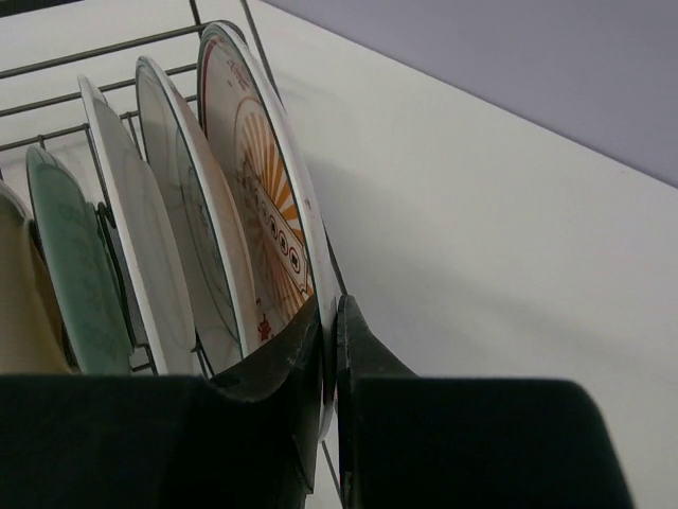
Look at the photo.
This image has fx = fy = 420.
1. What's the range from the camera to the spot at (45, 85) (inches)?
about 11.9in
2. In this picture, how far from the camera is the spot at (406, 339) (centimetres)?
about 31.0cm
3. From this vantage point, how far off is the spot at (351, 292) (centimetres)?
about 30.9cm
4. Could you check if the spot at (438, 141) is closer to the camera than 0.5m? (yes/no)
yes
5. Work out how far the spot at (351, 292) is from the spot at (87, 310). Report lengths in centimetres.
about 17.9cm
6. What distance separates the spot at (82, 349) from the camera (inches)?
about 6.4in
